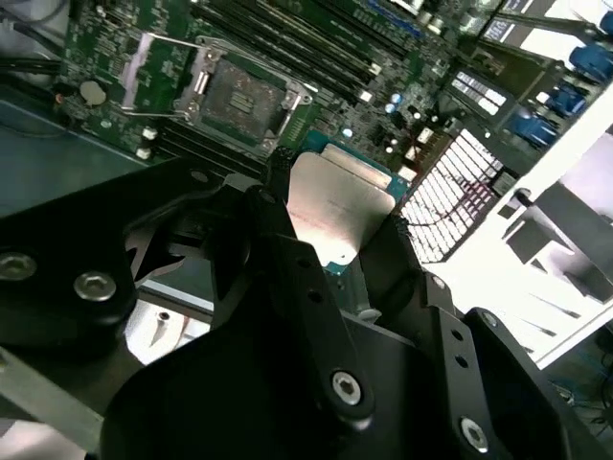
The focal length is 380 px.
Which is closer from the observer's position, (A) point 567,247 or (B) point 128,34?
(B) point 128,34

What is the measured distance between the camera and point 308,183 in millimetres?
141

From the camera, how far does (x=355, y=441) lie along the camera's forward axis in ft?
0.199

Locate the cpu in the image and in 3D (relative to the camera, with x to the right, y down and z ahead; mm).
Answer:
[334, 196], at (11, -12, 144)

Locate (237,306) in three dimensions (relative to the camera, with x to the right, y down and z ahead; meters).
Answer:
(-0.015, 0.018, 0.085)

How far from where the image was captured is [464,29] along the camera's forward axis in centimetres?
29.3

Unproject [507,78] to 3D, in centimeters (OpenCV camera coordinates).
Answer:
(12.7, -9.4, 23.7)

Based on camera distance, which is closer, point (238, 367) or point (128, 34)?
point (238, 367)

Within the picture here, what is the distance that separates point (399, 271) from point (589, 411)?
2630mm

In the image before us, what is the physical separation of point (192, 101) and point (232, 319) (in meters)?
0.285

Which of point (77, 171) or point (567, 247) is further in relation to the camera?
point (567, 247)

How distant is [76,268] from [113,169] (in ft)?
0.952

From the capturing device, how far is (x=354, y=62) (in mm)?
304

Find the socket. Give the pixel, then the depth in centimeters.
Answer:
(240, 96), 32.0 centimeters

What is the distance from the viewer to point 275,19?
0.945ft

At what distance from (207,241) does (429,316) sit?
6.2 cm

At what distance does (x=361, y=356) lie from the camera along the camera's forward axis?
79 mm

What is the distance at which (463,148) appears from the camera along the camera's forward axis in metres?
0.290

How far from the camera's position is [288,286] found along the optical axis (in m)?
0.077
